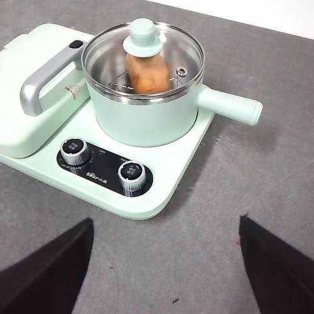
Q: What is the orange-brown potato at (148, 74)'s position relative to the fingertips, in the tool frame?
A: left 2.2 centimeters, up 3.3 centimeters, forward 27.9 centimeters
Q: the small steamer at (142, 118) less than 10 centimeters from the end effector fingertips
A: no
